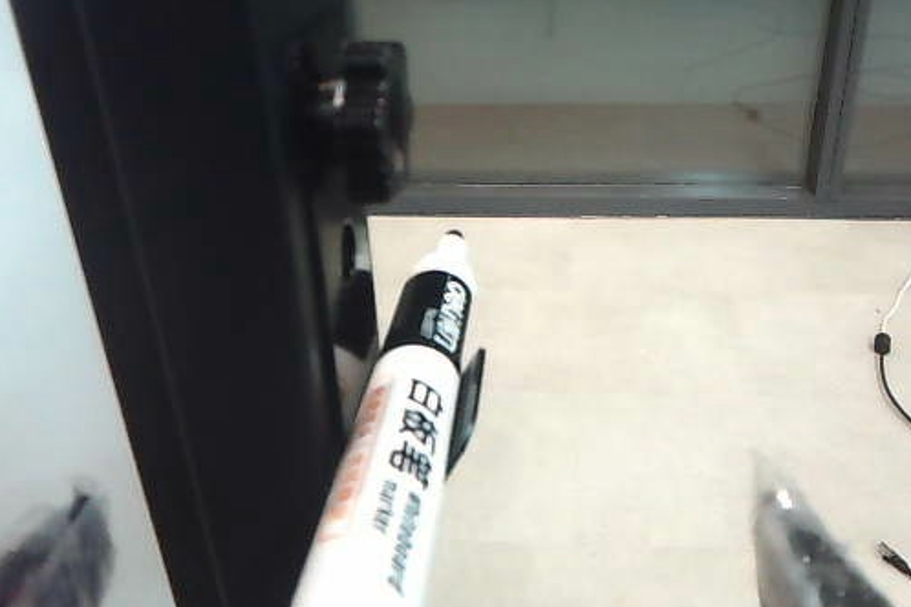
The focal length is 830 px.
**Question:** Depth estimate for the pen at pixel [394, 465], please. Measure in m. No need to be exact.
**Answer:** 0.11 metres

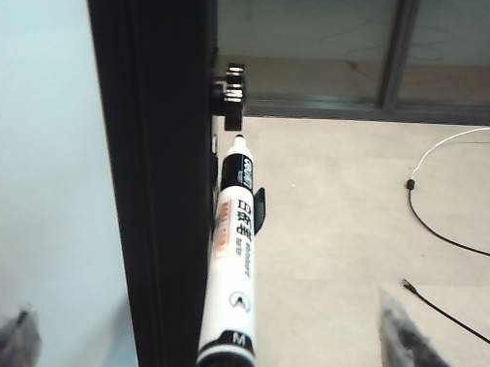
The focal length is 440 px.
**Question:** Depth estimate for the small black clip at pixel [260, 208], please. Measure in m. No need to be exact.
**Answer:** 0.18 metres

